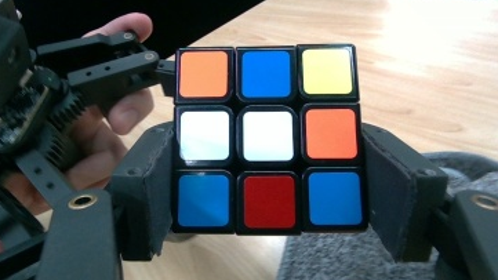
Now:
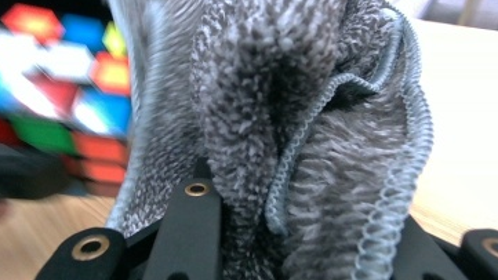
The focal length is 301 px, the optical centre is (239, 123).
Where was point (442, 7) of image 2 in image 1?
out of view
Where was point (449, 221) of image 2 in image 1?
out of view
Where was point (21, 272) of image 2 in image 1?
hidden
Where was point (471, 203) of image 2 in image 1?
out of view
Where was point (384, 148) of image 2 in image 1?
out of view
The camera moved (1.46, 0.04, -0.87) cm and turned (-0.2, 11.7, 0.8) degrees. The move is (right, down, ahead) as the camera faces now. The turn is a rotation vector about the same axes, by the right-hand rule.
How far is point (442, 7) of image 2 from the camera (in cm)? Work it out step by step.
In image 1: out of view, so can't triangulate
Depth ≈ 152.9 cm
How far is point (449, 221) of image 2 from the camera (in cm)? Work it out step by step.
In image 1: out of view, so can't triangulate
Depth ≈ 21.2 cm
